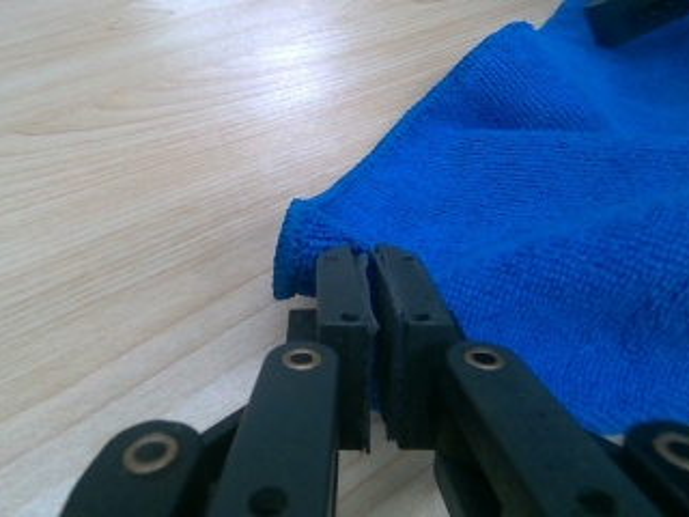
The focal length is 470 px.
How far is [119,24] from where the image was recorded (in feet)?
0.687

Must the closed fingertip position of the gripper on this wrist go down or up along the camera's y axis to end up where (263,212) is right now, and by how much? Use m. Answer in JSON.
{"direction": "up", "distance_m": 0.023}

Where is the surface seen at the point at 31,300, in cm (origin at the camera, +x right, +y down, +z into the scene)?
(-9.1, 1.2, 13.0)

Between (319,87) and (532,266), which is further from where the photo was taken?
(319,87)

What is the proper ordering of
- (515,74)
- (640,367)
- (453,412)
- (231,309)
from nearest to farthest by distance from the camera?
(453,412), (640,367), (231,309), (515,74)

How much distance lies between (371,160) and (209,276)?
7.1 centimetres

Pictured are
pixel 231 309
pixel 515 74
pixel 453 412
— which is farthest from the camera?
pixel 515 74

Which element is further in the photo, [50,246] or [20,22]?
[20,22]

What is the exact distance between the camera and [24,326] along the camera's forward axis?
0.410ft

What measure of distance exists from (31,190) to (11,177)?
0.010 meters

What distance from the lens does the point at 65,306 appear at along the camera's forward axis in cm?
13.0

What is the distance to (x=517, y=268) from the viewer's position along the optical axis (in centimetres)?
11.6

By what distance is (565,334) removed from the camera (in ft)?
0.379

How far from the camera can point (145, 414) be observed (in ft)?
0.381

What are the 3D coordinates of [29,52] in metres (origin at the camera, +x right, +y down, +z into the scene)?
(-0.136, -0.088, 0.192)

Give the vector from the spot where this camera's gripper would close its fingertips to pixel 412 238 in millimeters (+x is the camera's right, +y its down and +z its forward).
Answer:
(17, -14, 29)

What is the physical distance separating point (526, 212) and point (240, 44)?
0.146 metres

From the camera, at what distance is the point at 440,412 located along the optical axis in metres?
0.078

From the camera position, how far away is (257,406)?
6.1cm

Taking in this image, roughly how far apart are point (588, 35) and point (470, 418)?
234mm

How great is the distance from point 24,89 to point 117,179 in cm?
6.7

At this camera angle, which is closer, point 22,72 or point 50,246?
point 50,246

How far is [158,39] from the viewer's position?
0.206 metres

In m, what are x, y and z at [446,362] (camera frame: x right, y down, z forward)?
(0.015, 0.016, 0.072)

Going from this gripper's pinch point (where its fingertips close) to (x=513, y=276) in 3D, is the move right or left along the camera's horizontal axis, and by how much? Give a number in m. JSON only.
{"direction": "right", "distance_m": 0.038}

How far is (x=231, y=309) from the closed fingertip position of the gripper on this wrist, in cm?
4.3

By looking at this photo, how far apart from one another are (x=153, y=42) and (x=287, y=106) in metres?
0.074
